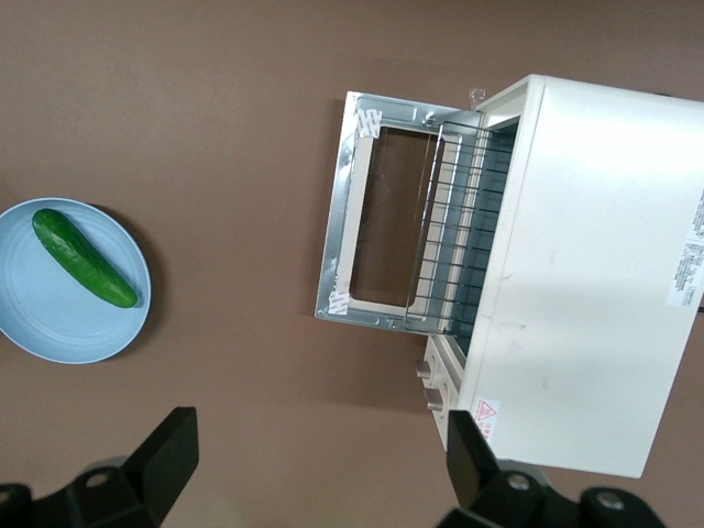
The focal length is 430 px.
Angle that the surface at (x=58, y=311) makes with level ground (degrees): 2
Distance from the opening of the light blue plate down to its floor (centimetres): 2.0
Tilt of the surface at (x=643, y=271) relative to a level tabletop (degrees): 2
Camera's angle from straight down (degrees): 12
